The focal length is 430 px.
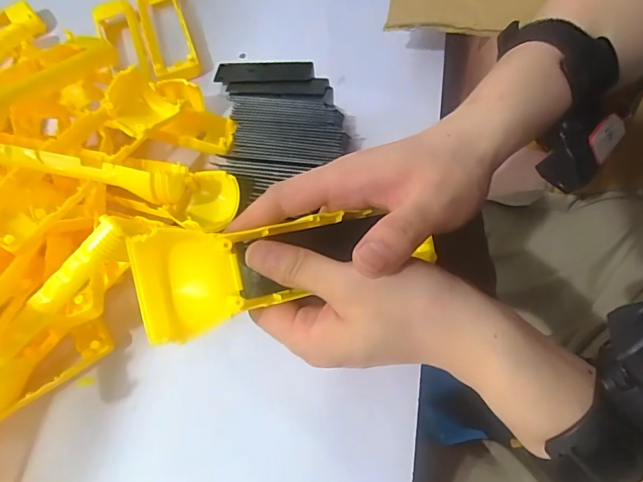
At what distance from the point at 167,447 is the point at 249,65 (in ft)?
1.13

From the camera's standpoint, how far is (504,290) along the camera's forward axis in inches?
15.84

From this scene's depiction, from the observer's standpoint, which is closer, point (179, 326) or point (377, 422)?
point (179, 326)

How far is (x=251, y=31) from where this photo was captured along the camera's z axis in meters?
0.47

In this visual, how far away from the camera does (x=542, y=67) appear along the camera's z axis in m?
0.24

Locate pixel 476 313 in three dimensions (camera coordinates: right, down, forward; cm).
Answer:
(7.3, 3.4, 19.6)

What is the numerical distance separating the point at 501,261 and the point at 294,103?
0.808 feet

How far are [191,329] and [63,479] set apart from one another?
0.617ft

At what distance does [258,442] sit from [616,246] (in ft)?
1.05

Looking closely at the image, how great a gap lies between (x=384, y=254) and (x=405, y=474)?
6.44 inches

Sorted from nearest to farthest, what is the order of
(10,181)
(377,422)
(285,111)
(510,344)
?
(510,344)
(377,422)
(10,181)
(285,111)

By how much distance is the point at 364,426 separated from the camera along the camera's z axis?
0.28m

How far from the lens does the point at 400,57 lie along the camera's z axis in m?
0.42

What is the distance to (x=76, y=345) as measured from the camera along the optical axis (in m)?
0.34

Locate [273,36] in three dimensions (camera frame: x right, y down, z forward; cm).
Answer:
(-4.7, -21.1, 46.3)

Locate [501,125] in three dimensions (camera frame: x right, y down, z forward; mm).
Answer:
(99, -63, 231)

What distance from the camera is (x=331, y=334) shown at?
20.5 cm

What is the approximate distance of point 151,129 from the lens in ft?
1.14

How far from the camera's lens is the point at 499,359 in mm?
189

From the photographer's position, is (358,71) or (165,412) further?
(358,71)

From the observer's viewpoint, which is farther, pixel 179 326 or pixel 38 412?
pixel 38 412

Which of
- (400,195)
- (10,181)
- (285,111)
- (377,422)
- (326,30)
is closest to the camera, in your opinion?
(400,195)

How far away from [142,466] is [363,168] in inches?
9.47
